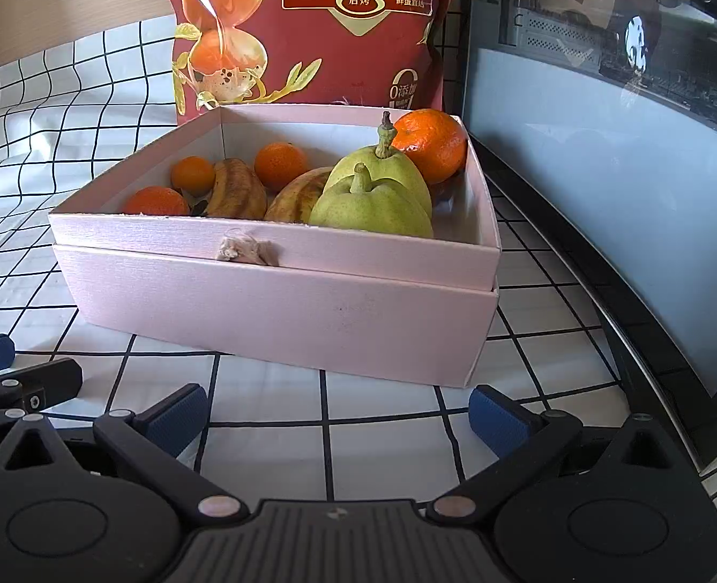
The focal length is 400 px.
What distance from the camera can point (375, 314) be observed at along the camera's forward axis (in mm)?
146

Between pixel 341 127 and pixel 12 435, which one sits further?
pixel 341 127

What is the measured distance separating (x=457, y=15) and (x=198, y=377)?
1.171 feet

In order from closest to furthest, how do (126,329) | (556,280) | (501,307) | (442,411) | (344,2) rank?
(442,411) < (126,329) < (501,307) < (556,280) < (344,2)

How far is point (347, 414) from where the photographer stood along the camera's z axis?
0.148 m

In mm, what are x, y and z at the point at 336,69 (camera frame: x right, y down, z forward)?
(-16, -175, 282)

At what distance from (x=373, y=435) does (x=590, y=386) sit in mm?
104

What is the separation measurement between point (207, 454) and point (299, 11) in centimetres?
30.5

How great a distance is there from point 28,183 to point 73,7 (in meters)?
0.219

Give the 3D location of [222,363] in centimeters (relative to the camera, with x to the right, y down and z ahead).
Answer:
(-5.9, 3.1, 16.6)

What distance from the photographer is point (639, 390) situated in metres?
0.141

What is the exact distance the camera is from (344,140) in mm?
294

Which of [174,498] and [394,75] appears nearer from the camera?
[174,498]

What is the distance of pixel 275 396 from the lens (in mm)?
154

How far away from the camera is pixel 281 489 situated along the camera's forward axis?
12.1cm

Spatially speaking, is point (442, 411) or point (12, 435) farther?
point (442, 411)

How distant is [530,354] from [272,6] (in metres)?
0.304

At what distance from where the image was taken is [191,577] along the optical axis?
0.125ft

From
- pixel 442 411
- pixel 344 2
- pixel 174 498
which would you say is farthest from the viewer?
pixel 344 2

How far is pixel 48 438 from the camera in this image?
6.0cm

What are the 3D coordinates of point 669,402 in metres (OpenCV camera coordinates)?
(0.129, 0.045, 0.123)

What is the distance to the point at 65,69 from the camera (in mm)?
323

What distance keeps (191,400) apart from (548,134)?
0.246 m
